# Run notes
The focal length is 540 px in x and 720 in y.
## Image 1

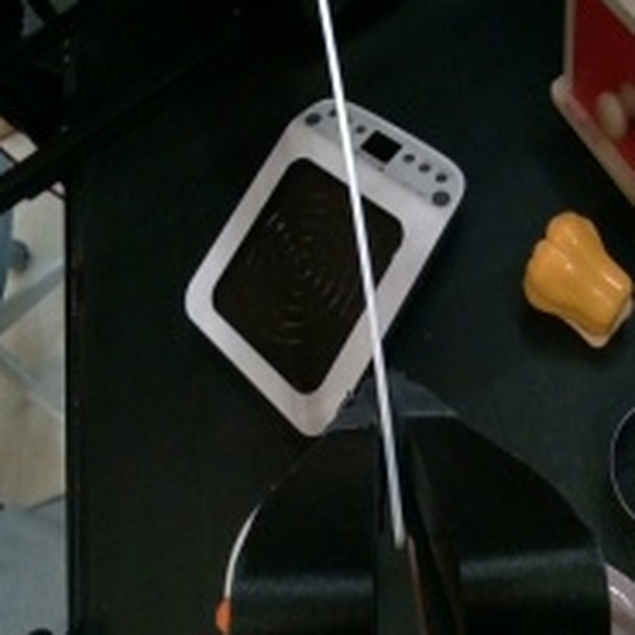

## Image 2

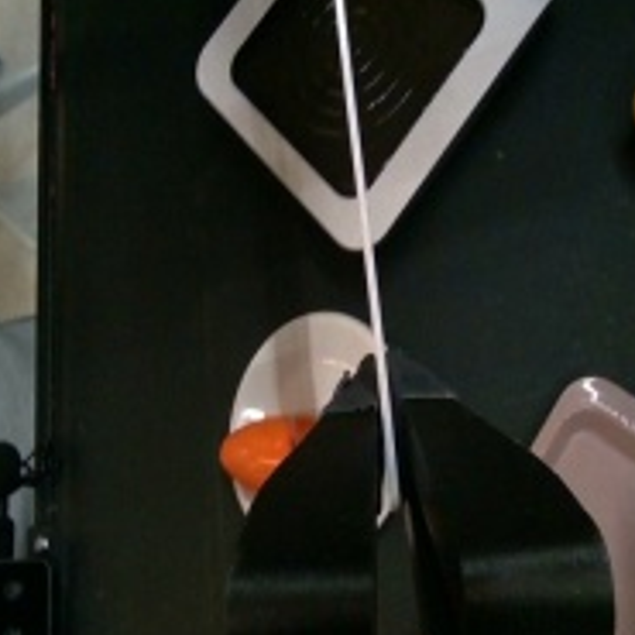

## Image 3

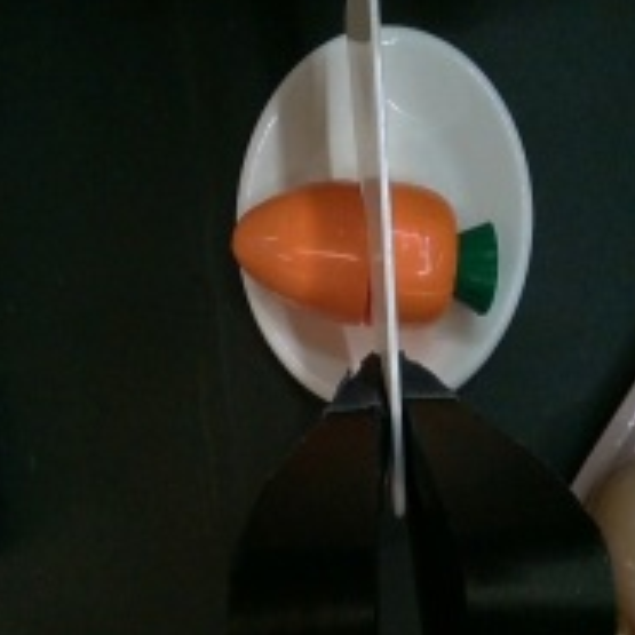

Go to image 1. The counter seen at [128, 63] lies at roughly 71 centimeters from the camera.
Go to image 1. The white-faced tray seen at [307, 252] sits 47 centimeters from the camera.
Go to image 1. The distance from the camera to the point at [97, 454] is 50 centimeters.
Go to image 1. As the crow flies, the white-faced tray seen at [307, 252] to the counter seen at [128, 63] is 38 centimeters.
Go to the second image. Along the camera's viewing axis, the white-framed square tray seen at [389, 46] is 37 centimeters out.
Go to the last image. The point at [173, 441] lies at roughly 22 centimeters from the camera.
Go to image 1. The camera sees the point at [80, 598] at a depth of 46 centimeters.
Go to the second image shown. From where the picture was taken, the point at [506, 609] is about 7 centimeters away.
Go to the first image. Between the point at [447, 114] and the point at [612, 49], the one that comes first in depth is the point at [612, 49].
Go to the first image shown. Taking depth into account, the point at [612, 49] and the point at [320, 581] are 37 centimeters apart.
